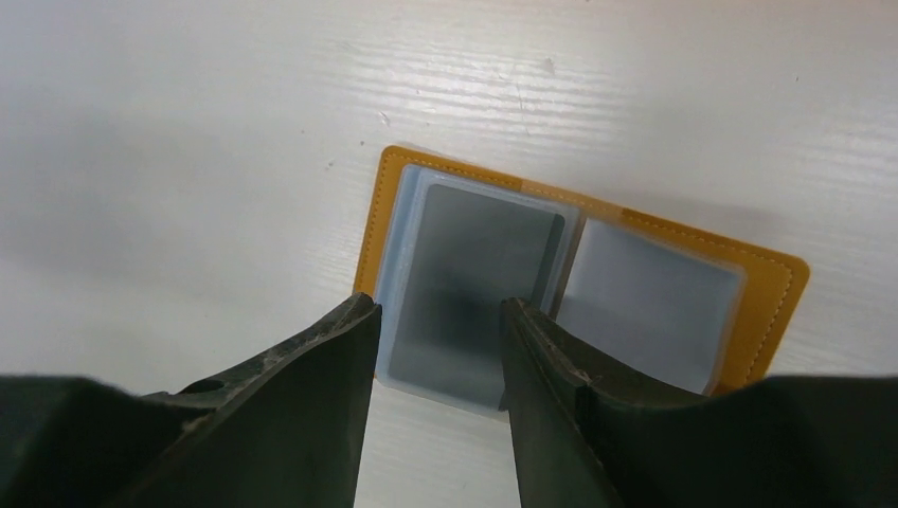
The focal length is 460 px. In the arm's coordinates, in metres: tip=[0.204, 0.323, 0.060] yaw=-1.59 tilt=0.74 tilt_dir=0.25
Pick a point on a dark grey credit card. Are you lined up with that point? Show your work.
Dark grey credit card: pixel (487, 238)
Where the gripper would land if lowered vertically: (459, 284)
Offset right in the image ≈ 0.011 m
Offset up in the image ≈ 0.019 m
Image right, in the arm's axes = (cos(yaw), sin(yaw)) = (cos(-1.59), sin(-1.59)) = (-0.019, -1.000)
Image up, in the arm's axes = (-sin(yaw), cos(yaw)) = (1.000, -0.019)
Move = offset right × image right + offset up × image up = 0.011 × (-0.019, -1.000) + 0.019 × (1.000, -0.019) = (0.019, -0.011) m
Goal = tip + move = (0.204, 0.323) + (0.019, -0.011) = (0.223, 0.312) m
Distance to move = √(0.019² + (-0.011)²) = 0.022 m
Lined up (within 0.02 m)? 0.022 ≥ 0.02, so no
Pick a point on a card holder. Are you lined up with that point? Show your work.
Card holder: pixel (373, 217)
Where the gripper would land if lowered vertically: (459, 284)
Offset right in the image ≈ -0.041 m
Offset up in the image ≈ 0.025 m
Image right, in the arm's axes = (cos(yaw), sin(yaw)) = (cos(-1.59), sin(-1.59)) = (-0.019, -1.000)
Image up, in the arm's axes = (-sin(yaw), cos(yaw)) = (1.000, -0.019)
Move = offset right × image right + offset up × image up = -0.041 × (-0.019, -1.000) + 0.025 × (1.000, -0.019) = (0.026, 0.041) m
Goal = tip + move = (0.204, 0.323) + (0.026, 0.041) = (0.230, 0.364) m
Distance to move = √(0.026² + 0.041²) = 0.049 m
Lined up (within 0.02 m)? 0.049 ≥ 0.02, so no
